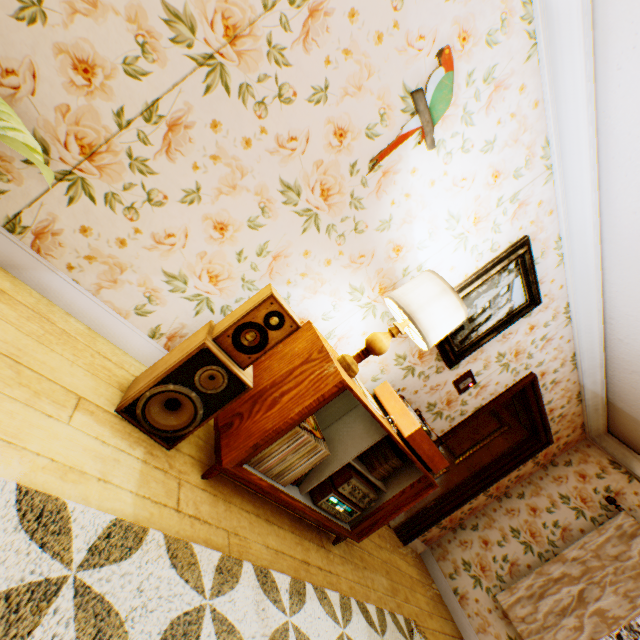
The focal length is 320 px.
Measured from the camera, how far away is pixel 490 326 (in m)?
2.81

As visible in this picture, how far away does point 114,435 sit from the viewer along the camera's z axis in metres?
1.47

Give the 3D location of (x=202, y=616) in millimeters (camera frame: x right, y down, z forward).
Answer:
(-455, 1149, 1240)

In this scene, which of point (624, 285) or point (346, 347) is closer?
point (346, 347)

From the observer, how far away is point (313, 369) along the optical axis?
1.82 metres

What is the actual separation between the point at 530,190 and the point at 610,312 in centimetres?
164

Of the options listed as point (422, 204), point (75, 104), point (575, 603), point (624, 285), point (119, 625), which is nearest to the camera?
point (119, 625)

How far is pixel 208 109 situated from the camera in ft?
4.91

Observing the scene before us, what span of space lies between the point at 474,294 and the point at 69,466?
106 inches

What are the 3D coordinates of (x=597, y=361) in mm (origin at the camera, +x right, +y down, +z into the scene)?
(3047, 456, 3514)

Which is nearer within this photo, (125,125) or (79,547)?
(79,547)

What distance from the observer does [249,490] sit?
2.10 metres

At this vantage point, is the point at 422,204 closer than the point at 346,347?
Yes

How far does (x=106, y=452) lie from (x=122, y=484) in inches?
6.1

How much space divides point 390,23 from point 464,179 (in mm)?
951

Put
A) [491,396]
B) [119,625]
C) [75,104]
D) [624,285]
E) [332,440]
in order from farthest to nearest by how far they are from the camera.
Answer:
1. [491,396]
2. [624,285]
3. [332,440]
4. [75,104]
5. [119,625]

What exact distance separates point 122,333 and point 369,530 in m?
2.33

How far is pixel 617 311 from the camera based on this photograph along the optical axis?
290 centimetres

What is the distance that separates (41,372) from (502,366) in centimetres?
352

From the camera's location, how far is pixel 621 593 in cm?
350

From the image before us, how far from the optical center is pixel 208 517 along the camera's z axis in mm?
1645

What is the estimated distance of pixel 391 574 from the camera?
3293 millimetres

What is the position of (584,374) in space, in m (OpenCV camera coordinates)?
(3.04, 0.63, 3.68)
